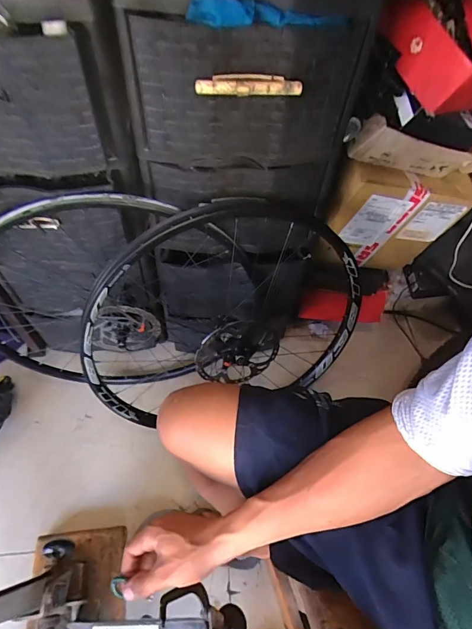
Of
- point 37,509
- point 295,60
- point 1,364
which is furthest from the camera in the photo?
point 1,364

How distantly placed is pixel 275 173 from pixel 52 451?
84.7 centimetres

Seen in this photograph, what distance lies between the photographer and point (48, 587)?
63.3 cm

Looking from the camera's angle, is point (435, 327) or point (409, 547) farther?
point (435, 327)

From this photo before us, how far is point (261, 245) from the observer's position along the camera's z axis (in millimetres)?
789

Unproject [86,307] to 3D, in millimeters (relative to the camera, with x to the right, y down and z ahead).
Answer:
(-271, -13, 706)

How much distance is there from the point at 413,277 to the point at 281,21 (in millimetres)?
738

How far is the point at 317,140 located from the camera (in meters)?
0.617

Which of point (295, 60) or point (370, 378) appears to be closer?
point (295, 60)

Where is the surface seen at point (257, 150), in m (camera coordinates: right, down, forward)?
(0.035, -0.261, 0.617)

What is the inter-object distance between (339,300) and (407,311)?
0.328 metres

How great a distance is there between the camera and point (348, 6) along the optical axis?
1.565ft

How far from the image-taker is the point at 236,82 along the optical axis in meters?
0.504

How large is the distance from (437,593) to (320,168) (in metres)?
0.594

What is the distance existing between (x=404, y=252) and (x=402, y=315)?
32.9 centimetres

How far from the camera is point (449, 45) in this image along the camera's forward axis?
61.6cm

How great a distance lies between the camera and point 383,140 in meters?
0.694

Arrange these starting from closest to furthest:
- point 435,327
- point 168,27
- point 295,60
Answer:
1. point 168,27
2. point 295,60
3. point 435,327

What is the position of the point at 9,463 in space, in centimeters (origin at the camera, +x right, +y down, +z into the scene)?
(-55.3, 36.5, 95.4)

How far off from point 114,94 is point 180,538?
580 mm

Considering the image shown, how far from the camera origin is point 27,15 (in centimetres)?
45.9

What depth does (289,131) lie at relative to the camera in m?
0.591

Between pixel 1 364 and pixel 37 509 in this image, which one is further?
pixel 1 364
